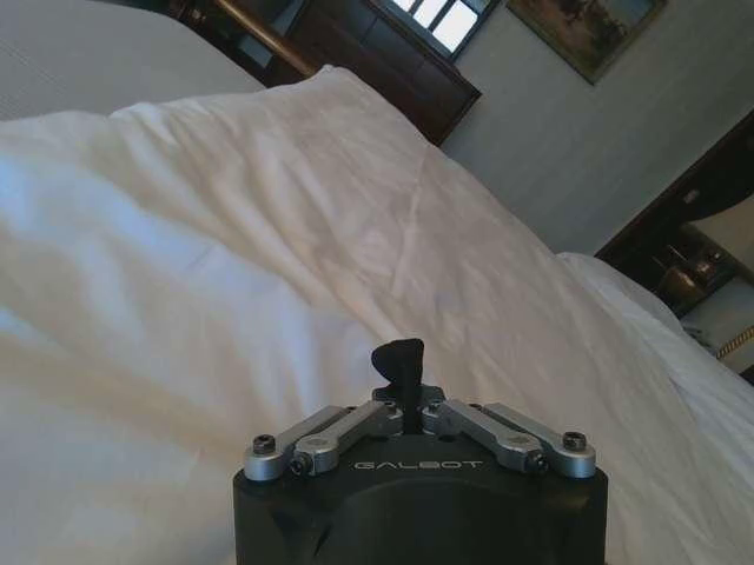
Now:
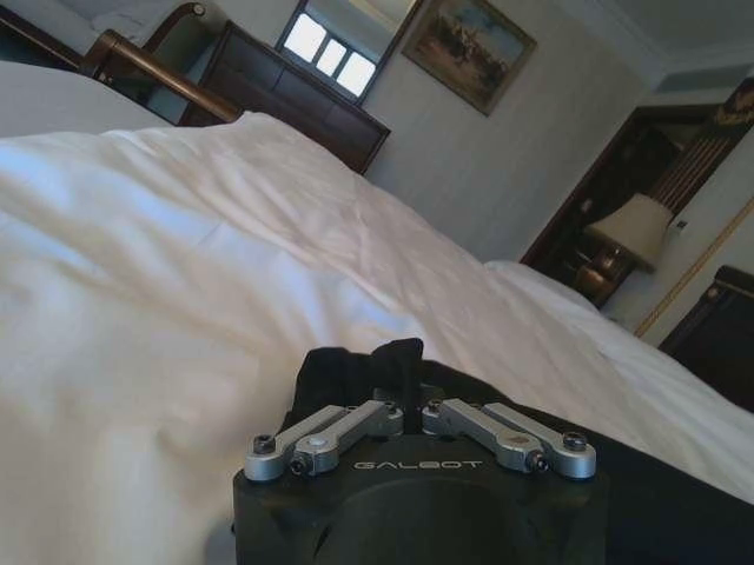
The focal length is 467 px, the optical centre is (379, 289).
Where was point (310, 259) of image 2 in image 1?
[319, 290]
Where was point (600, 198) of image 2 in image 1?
[712, 188]
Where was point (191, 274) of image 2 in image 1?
[157, 317]
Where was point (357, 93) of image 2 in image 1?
[451, 48]
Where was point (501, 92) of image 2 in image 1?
[613, 58]
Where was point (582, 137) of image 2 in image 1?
[701, 117]
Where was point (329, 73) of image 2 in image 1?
[425, 25]
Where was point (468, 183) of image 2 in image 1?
[558, 157]
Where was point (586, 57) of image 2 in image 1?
[726, 21]
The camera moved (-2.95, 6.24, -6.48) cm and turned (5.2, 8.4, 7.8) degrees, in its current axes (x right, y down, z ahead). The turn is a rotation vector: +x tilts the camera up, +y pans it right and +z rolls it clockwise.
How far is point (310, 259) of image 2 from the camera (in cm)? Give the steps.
Same point in image 1: (319, 290)
Lens distortion: small
With the camera's turn undone = (319, 290) rotated by (-5.2, -8.4, -7.8) degrees = (251, 346)
Disparity in y = 346 - 259 = 87 px
Pixels from centre = 346 - 289 = 57 px
Depth = (focal length * move down - pixels from centre * move ahead) / disparity = (467 * 6.24 - 57 * (-6.48)) / 87 = (2914.08 - (-369.36)) / 87 = 3283.44 / 87 = 37.7 cm
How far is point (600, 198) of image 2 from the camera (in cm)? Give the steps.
Same point in image 1: (712, 188)
Lens distortion: small
With the camera's turn undone = (712, 188) rotated by (-5.2, -8.4, -7.8) degrees = (601, 203)
Disparity in y = 203 - 198 = 5 px, too small to triangulate
Depth by eye ≈ 369.6 cm
